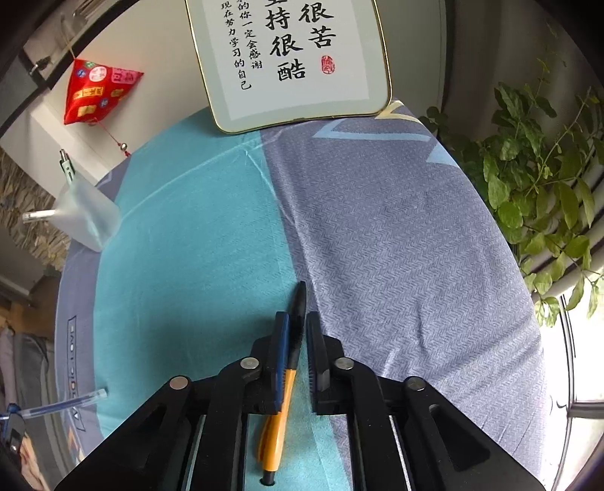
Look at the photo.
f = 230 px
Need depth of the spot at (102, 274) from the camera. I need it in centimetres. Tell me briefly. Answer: The distance between the lens and the spot at (102, 274) is 21 centimetres.
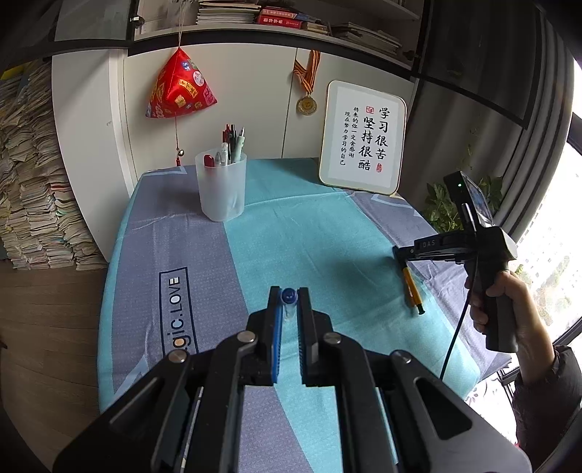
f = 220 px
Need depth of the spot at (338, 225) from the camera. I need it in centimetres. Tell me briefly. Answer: The distance between the lens and the spot at (338, 225) is 37 centimetres.
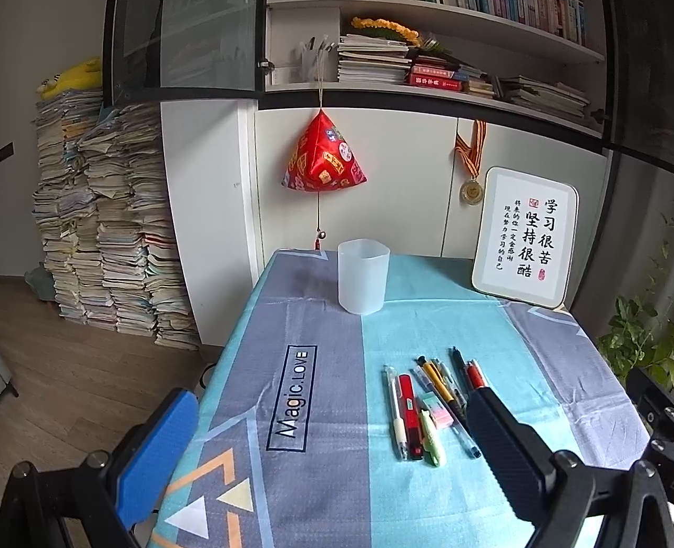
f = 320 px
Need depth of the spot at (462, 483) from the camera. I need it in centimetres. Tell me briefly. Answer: The distance between the lens and the spot at (462, 483) is 24 centimetres.
